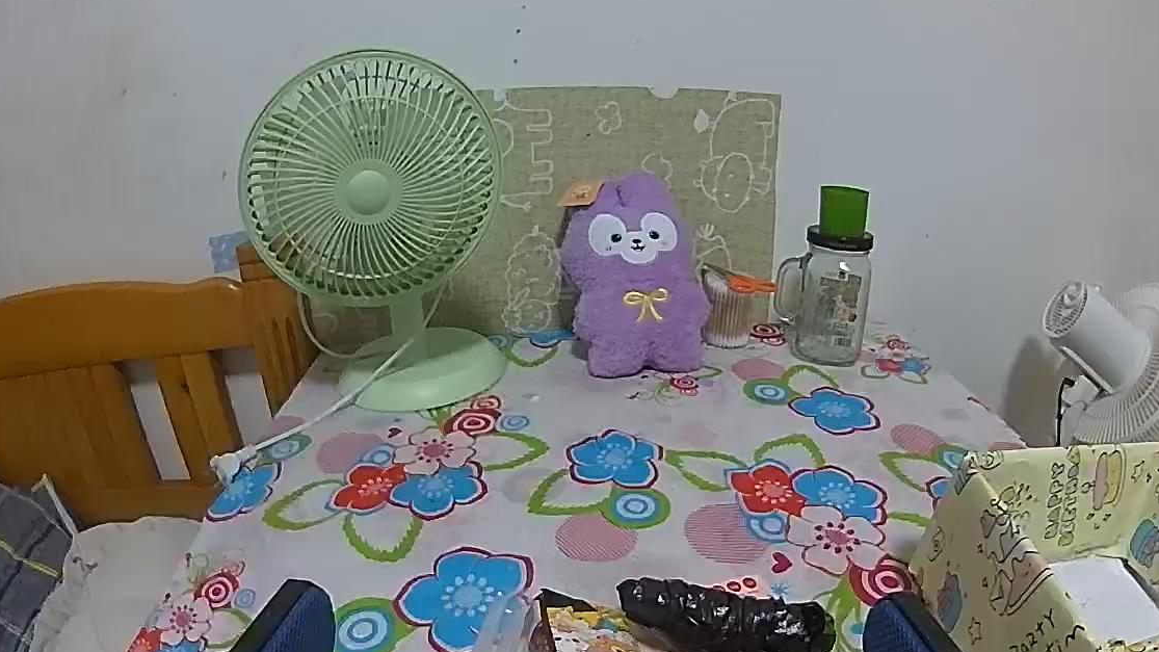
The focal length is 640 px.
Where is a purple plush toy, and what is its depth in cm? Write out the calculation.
Pixel: (636, 275)
Opposite edges: (572, 287), (697, 265)
Apparent size = √((697 − 572)² + (287 − 265)²) = 127 px
Actual size ≈ 13.0 cm
Distance from the camera = focal length × actual size ÷ apparent size = 640 × 13.0 ÷ 127 = 65.5 cm
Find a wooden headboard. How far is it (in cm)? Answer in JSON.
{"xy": [70, 394], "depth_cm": 66.6}
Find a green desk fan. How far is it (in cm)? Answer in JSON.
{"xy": [373, 228], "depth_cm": 46.2}
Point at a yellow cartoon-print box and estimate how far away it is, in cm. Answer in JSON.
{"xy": [1021, 618], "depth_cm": 23.1}
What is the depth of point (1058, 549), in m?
0.326
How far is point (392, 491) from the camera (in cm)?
45.8
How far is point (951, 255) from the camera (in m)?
0.763
